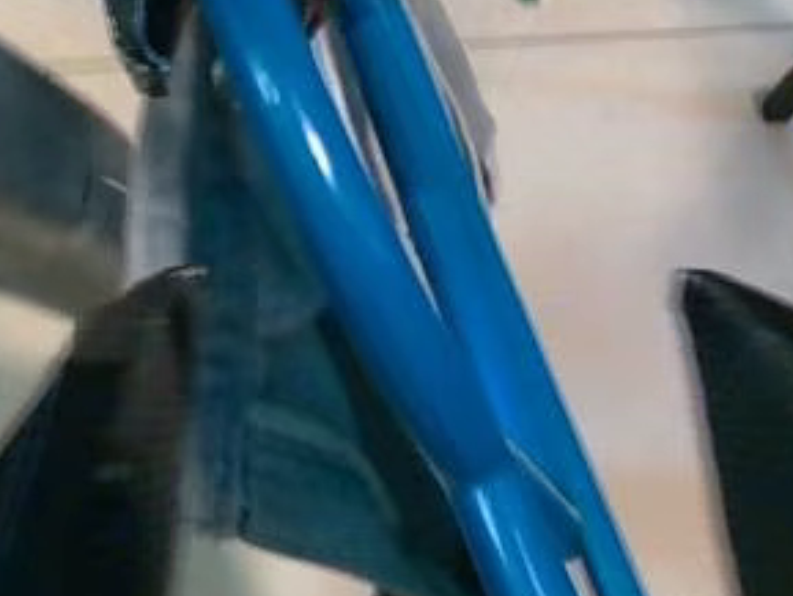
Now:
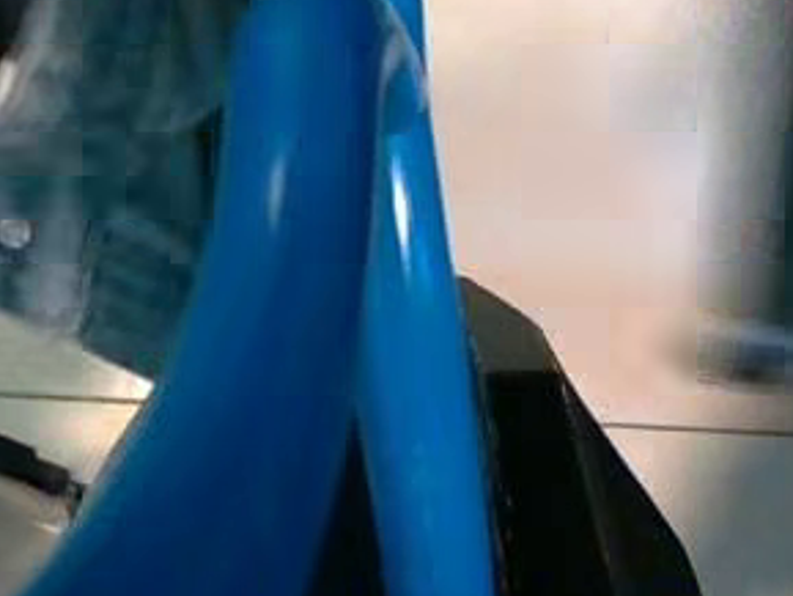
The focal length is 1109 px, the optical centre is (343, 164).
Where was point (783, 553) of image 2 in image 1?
out of view
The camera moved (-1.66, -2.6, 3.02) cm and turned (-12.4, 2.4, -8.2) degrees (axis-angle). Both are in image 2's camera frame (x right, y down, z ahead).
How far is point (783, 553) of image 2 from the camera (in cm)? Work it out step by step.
Same point in image 1: out of view, so can't triangulate
Depth by eye ≈ 93.3 cm
